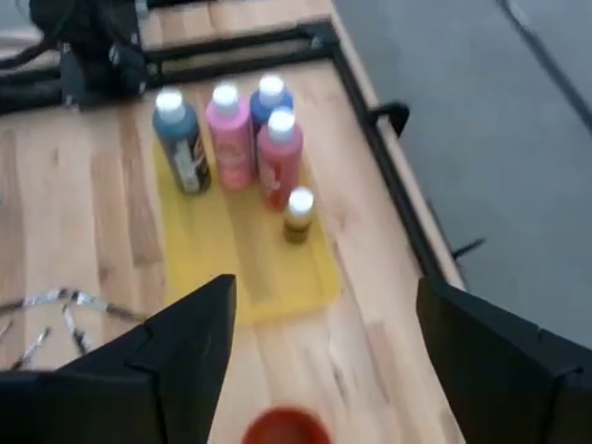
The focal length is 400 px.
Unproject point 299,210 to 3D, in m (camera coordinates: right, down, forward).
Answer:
(0.003, -0.013, 0.447)

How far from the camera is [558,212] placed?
5.388ft

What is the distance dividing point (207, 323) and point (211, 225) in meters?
0.468

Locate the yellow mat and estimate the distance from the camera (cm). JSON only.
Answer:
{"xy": [267, 265], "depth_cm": 51.8}

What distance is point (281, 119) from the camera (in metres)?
0.414

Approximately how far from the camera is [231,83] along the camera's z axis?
64.5cm

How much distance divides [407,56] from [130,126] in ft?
5.608

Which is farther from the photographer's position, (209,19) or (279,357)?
(209,19)

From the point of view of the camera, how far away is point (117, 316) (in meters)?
0.479

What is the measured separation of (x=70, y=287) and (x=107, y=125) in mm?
251

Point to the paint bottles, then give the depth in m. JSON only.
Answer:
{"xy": [227, 136], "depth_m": 0.452}

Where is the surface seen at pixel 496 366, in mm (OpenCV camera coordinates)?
(36, 26, 73)

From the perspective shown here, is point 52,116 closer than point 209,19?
Yes

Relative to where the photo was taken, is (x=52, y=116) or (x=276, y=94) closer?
(x=276, y=94)

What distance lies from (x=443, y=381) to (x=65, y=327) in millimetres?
494

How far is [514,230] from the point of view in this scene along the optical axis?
1.594 metres

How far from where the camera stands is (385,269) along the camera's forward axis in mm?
525

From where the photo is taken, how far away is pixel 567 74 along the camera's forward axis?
6.512 ft

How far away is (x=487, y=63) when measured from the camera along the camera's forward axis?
1979 millimetres
